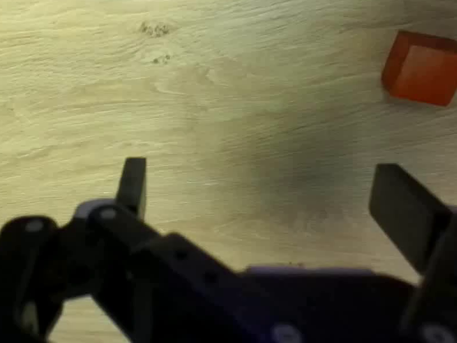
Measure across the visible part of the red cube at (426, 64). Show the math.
Real size ≈ 4.6 cm
Edge pixels: (419, 101), (432, 36)
Apparent size = √((432 - 419)² + (101 - 36)²) = 66 px
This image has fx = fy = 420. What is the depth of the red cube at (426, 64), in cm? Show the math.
Distance from the camera = focal length × real size / apparent size = 420 × 4.6 / 66 = 29.3 cm
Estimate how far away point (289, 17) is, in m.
0.324
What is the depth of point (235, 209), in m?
0.420
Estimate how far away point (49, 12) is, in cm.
36.8
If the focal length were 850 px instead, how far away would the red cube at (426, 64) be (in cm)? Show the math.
Distance from the camera = focal length × real size / apparent size = 850 × 4.6 / 66 = 59.2 cm
